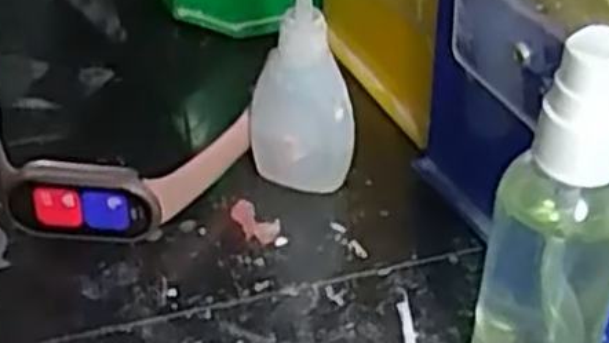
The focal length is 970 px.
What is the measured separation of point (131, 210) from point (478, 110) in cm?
11.7

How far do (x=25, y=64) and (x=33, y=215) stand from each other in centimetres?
11.2

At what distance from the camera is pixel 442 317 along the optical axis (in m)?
0.293

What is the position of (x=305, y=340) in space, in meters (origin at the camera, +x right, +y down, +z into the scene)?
(0.000, 0.050, 0.287)

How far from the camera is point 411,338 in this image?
0.285 m

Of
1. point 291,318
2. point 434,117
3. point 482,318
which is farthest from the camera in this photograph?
point 434,117

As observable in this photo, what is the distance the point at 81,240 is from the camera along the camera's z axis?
1.036 feet

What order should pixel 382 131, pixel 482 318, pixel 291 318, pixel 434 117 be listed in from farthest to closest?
pixel 382 131 → pixel 434 117 → pixel 291 318 → pixel 482 318

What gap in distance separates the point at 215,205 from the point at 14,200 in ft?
0.213

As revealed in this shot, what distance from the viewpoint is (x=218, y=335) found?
0.289m

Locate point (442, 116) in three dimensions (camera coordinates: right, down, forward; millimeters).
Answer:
(48, -19, 333)

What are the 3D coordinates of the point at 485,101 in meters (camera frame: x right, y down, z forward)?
(0.059, -0.023, 0.314)

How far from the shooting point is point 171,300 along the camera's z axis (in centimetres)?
30.0

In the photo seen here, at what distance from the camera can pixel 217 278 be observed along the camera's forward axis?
308 mm

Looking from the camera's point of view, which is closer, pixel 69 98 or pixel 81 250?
pixel 81 250

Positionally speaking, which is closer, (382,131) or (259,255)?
(259,255)

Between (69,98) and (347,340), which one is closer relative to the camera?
(347,340)

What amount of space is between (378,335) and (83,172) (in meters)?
0.104

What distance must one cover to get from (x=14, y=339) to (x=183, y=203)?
67 millimetres

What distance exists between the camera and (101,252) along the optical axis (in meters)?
0.314

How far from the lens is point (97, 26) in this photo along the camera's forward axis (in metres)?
0.649

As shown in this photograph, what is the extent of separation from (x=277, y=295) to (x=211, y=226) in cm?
4.8

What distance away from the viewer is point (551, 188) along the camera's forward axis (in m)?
0.241
